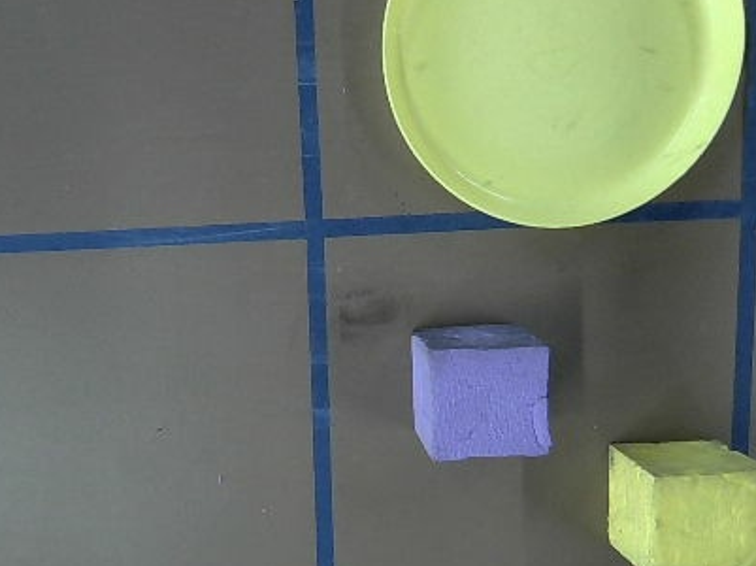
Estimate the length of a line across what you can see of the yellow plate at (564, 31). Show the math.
Real size ≈ 18.3 cm
Edges: (383, 62), (739, 62)
Apparent size = 739 - 383 = 356 px
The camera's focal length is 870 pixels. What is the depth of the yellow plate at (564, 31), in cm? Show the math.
Distance from the camera = focal length · real size / apparent size = 870 · 18.3 / 356 = 44.7 cm
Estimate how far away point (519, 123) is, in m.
0.467
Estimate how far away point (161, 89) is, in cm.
47.0
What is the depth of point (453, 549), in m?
0.514
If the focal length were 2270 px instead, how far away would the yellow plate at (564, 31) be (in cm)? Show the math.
Distance from the camera = focal length · real size / apparent size = 2270 · 18.3 / 356 = 116.7 cm
